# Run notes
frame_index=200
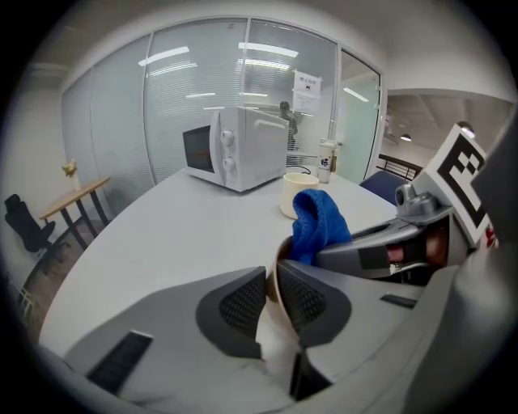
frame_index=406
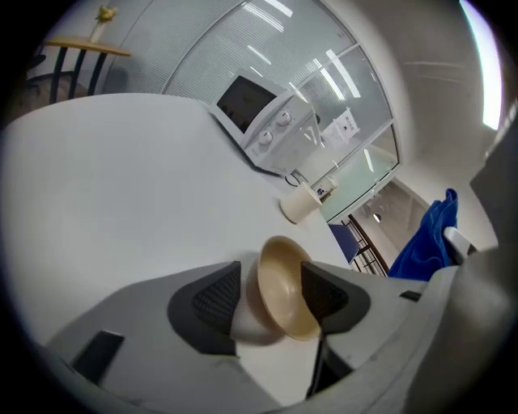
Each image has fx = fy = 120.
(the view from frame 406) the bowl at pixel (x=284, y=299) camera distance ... 116 millimeters.
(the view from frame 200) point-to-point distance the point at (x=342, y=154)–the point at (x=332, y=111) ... 604 millimeters.
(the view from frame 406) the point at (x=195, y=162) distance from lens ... 192 millimeters.
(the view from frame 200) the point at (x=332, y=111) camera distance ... 1152 millimeters.
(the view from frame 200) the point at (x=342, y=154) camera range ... 1484 millimeters.
